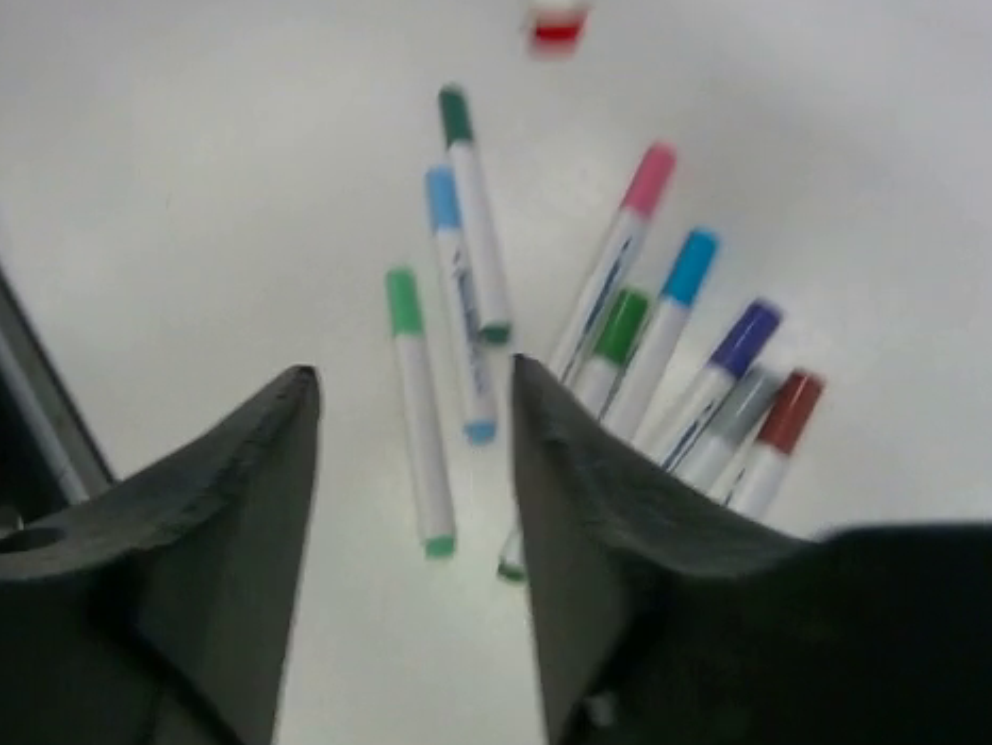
Could you work out how far sideways the hand must move to line up with the dark red cap seen at (801,392) (cm)? Tell me briefly.
Looks like 13.3 cm right.
How much more must the gripper move forward for its fingers to be level with the dark red cap seen at (801,392) (cm)? Tell me briefly.
7.6 cm in the pointing direction.
Left or right: which way must the jaws travel to line up with the pink cap seen at (658,160)? Tell me briefly.
Going by the photo, right.
State the lateral offset of the grey cap seen at (748,403) with respect to the gripper tips. Measure in cm. Tell me briefly.
For the grey cap seen at (748,403): 11.6 cm right.
I want to know how far the grey cap seen at (748,403) is from the camera. Measure in cm. Tell me briefly.
30.2 cm or so.
